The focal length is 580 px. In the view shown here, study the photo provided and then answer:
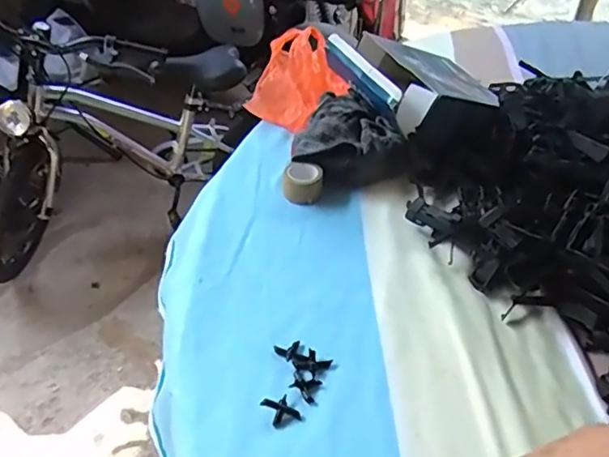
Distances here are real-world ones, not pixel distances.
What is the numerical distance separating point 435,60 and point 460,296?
31.9cm

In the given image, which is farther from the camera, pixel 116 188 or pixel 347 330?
pixel 116 188

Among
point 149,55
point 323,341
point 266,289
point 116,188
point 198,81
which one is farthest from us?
point 116,188

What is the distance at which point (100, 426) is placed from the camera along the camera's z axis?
51.45 inches

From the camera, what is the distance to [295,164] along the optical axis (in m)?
0.567

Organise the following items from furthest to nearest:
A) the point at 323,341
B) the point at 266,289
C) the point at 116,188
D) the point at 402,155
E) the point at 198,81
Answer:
the point at 116,188 → the point at 198,81 → the point at 402,155 → the point at 266,289 → the point at 323,341

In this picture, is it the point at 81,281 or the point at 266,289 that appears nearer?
the point at 266,289

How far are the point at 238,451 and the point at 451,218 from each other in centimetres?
26.5

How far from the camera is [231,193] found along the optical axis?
0.568 m

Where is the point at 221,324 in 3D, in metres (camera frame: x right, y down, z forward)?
(-0.063, 0.073, 0.443)

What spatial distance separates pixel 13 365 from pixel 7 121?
1.976 feet

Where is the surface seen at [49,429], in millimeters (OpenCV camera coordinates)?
(-570, 449, 1304)

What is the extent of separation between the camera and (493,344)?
0.434 meters

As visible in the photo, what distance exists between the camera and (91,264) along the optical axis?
5.620 feet

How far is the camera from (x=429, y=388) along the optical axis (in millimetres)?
404

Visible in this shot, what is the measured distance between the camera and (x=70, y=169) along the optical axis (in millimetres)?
2115

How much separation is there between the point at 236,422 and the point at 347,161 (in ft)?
0.885

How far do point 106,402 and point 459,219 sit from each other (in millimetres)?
1112

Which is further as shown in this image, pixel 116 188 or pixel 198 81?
pixel 116 188

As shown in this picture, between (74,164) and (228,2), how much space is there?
2.624 feet

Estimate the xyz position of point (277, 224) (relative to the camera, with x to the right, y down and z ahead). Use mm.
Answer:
(-25, -4, 534)

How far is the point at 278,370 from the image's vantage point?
0.410 meters

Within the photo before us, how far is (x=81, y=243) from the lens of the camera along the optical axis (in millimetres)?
1788
